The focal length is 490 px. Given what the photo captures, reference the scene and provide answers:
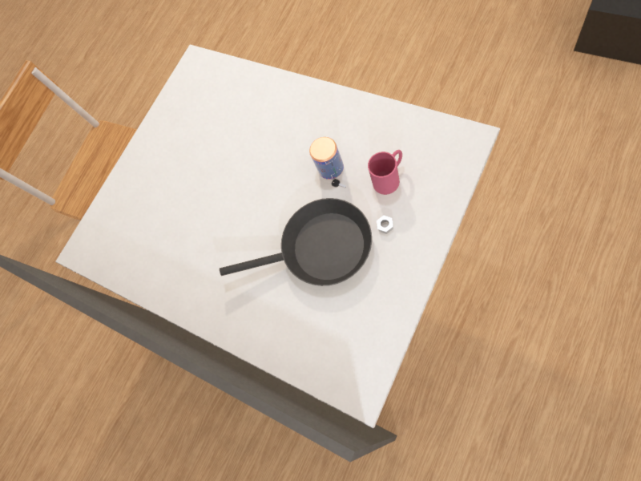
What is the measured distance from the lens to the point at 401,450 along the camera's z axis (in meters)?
1.837

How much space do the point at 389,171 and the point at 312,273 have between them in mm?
347

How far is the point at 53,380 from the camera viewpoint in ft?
7.415

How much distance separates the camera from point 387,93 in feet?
7.818

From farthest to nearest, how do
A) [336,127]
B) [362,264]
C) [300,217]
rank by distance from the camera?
[336,127], [300,217], [362,264]

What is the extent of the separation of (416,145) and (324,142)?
0.260 meters

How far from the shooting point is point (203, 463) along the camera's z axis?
78.06 inches

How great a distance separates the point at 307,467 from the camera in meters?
1.890

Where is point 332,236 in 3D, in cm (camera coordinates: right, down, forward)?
(3.3, -1.2, 130.0)

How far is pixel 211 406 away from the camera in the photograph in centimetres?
205.4

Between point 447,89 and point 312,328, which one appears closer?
point 312,328

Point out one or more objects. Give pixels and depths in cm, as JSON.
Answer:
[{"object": "pan", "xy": [320, 244], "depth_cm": 130.0}, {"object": "can", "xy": [326, 158], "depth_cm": 126.2}, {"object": "nut", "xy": [383, 220], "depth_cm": 127.6}, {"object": "mug", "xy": [382, 168], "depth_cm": 132.0}]

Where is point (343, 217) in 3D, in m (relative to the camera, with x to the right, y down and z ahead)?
(0.061, -0.061, 1.312)

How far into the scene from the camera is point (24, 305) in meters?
2.435

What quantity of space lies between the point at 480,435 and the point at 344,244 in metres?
1.017

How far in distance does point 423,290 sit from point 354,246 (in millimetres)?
210

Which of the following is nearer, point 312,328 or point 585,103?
point 312,328

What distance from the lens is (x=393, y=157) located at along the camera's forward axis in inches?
48.41
